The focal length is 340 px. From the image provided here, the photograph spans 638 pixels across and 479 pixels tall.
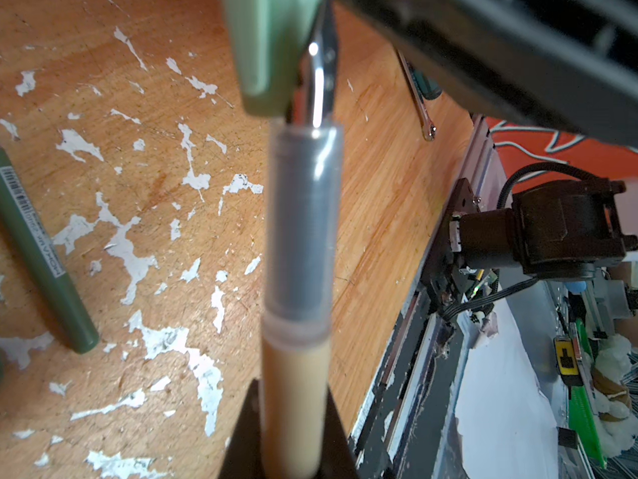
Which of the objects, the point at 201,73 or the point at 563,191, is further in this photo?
the point at 563,191

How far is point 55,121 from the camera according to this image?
132 mm

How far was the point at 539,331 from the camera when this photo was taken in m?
0.685

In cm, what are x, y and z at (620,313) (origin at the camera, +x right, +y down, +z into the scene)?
(91.9, 20.4, 118.4)

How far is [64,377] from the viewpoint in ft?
0.426

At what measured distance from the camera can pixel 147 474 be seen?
0.152 metres

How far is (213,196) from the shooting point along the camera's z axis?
0.620 feet

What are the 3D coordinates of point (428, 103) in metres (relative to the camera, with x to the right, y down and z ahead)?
(0.138, -0.165, 0.441)

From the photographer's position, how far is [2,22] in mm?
119

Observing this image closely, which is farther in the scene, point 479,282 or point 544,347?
point 544,347

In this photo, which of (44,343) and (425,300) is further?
(425,300)

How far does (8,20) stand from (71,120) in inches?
1.73

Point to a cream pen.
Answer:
[296, 280]

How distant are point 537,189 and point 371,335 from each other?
0.224 m

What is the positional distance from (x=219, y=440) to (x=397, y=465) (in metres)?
0.177

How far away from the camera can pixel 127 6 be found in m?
0.158

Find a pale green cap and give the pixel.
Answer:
(263,19)

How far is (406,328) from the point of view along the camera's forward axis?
33.8cm

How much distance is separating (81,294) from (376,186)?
252mm
